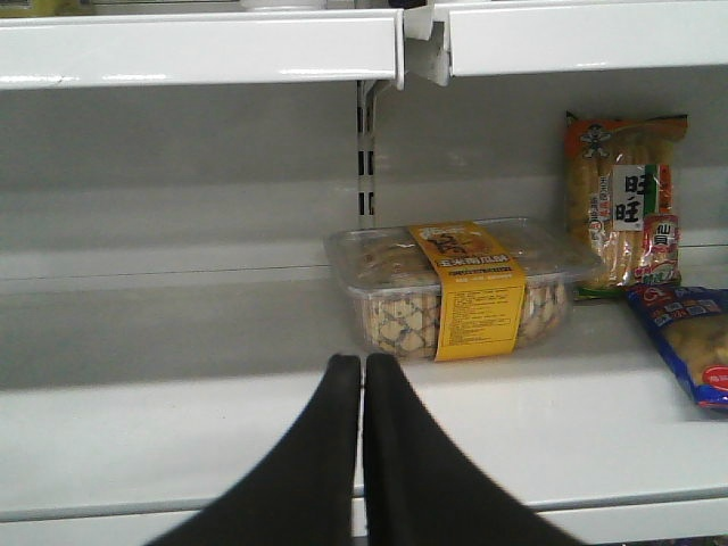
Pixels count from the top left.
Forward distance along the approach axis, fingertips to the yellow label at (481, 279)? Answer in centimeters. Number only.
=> 33.6
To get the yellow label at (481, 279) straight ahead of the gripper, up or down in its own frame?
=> down
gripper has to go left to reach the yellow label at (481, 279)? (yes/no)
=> no
